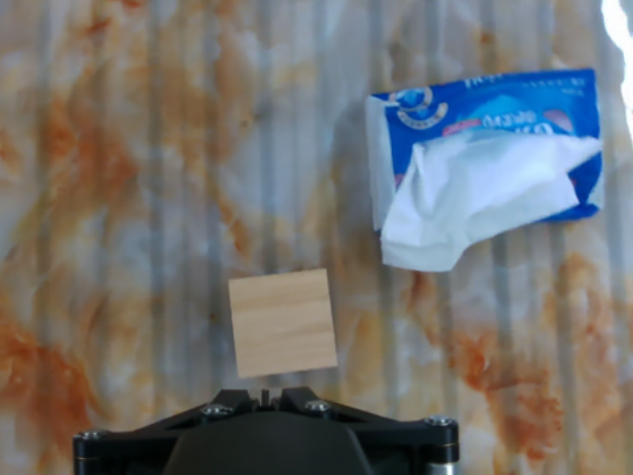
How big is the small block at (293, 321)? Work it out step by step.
Actual size ≈ 5.9 cm
Endpoints: (234, 329), (331, 317)
Size in pixels = √((331 − 234)² + (329 − 317)²) = 98 px
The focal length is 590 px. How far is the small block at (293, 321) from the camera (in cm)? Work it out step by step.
Distance from the camera = focal length × actual size ÷ size in pixels = 590 × 5.9 ÷ 98 = 35.5 cm
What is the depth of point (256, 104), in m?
0.430
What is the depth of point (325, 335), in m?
0.359
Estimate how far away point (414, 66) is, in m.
0.429
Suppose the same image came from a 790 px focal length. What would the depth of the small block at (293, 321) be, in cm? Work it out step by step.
Distance from the camera = focal length × actual size ÷ size in pixels = 790 × 5.9 ÷ 98 = 47.6 cm
